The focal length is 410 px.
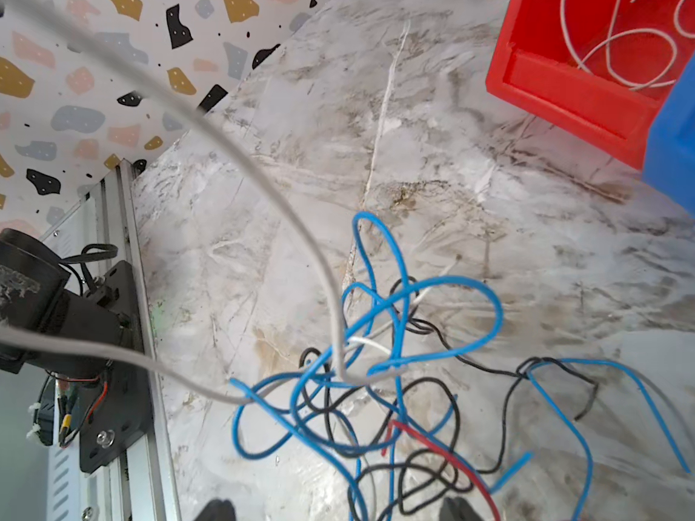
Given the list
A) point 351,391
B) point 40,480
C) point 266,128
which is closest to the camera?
point 351,391

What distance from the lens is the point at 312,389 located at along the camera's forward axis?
26.5 centimetres

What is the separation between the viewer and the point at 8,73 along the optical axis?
0.48m

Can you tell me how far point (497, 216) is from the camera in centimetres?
26.8

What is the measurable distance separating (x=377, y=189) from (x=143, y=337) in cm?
24.9

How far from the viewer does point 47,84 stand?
507mm

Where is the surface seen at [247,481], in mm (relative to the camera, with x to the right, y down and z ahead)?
(-65, 134, 255)

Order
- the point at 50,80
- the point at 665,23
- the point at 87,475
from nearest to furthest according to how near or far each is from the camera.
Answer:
the point at 665,23
the point at 87,475
the point at 50,80

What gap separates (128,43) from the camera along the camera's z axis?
0.52 meters

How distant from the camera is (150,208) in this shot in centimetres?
49.0

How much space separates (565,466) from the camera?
18.6 centimetres

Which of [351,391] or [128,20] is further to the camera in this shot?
[128,20]

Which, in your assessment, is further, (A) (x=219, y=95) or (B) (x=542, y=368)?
(A) (x=219, y=95)

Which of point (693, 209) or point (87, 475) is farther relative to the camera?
point (87, 475)

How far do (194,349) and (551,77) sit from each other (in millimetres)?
314

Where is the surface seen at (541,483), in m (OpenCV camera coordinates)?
(0.091, 0.098, 0.187)

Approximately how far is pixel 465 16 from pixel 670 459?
359 millimetres

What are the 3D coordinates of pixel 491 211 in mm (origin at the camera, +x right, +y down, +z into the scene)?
(94, -29, 273)

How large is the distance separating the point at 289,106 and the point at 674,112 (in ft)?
1.15

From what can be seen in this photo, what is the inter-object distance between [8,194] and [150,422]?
1.433ft

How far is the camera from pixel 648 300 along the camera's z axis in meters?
0.21

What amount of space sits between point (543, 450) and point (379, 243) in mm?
161

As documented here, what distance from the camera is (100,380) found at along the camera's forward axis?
1.143 ft
